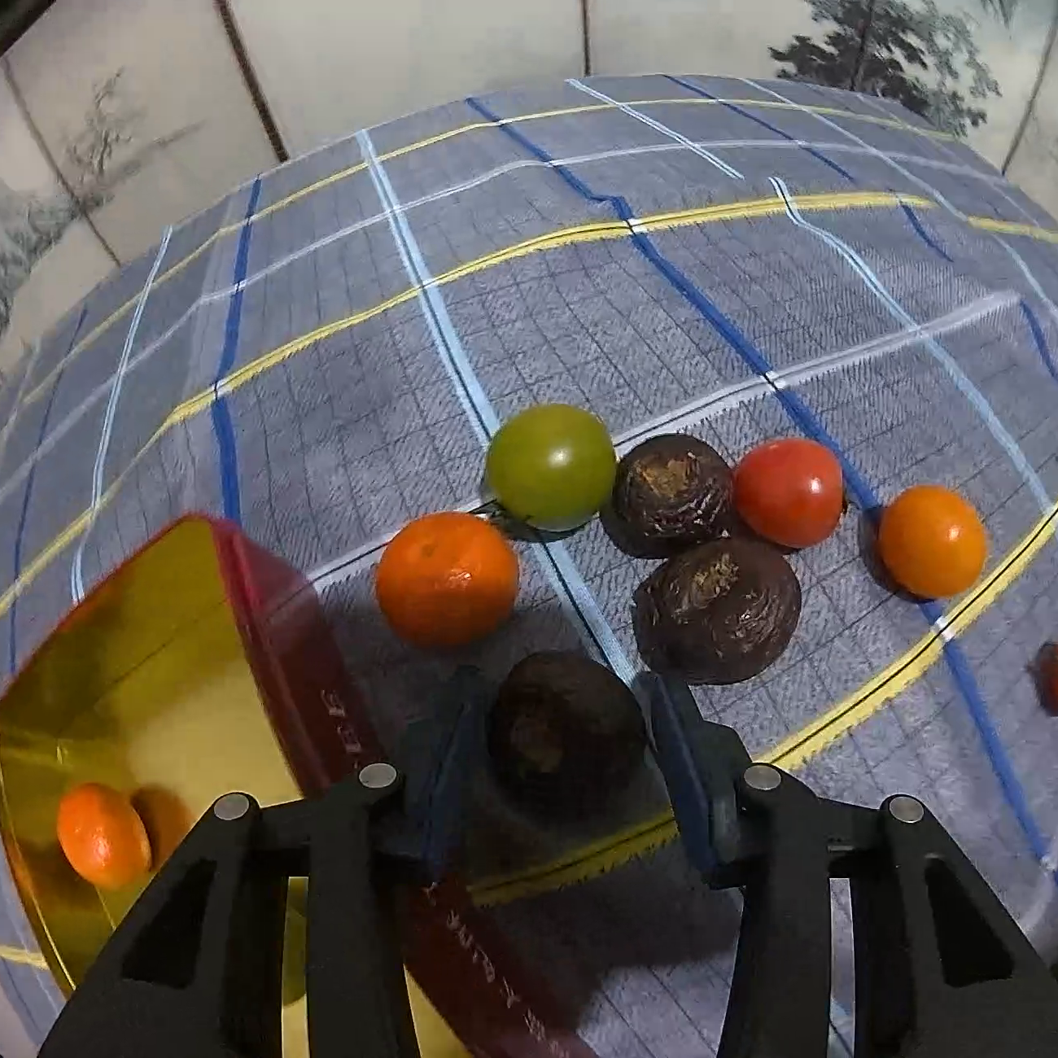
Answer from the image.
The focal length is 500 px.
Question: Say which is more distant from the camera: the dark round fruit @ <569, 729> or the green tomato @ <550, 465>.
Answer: The green tomato is further away.

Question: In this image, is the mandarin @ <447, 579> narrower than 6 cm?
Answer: Yep.

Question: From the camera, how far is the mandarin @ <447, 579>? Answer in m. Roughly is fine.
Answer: Depth: 0.12 m.

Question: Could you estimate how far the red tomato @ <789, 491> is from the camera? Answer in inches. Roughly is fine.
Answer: Depth: 5 in.

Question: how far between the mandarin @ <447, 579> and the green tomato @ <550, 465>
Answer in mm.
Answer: That's roughly 39 mm.

